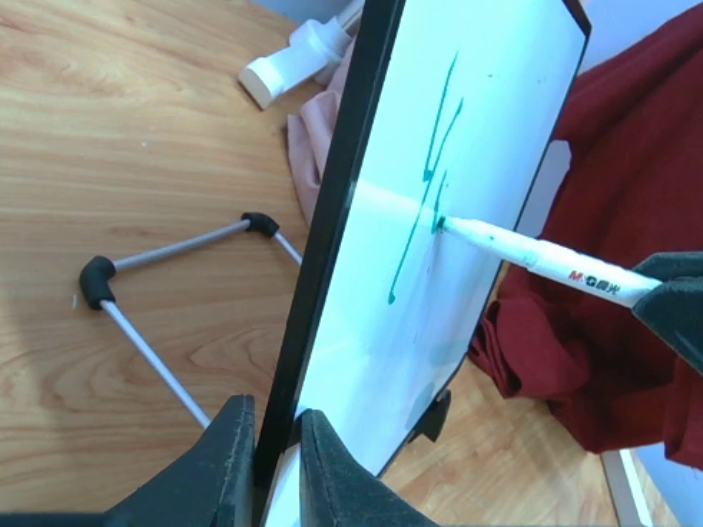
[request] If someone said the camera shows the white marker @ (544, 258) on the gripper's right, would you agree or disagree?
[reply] Agree.
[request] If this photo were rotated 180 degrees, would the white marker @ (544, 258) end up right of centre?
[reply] No.
